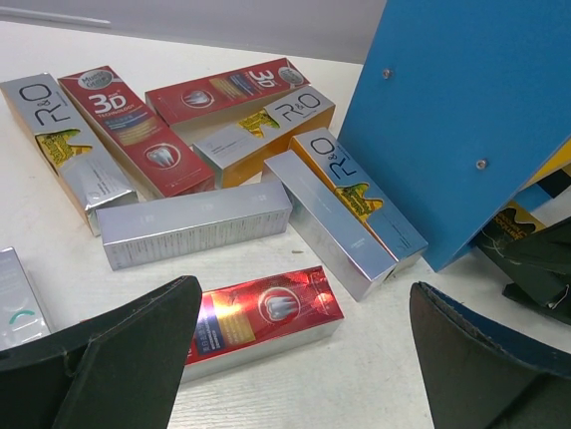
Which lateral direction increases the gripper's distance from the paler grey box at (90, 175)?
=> right
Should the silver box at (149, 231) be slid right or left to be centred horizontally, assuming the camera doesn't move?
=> right
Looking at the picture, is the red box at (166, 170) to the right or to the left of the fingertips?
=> left
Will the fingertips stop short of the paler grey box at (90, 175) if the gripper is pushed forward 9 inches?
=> no
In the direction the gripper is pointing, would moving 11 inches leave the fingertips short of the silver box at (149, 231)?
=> no
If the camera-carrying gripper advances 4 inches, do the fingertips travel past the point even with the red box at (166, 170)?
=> no
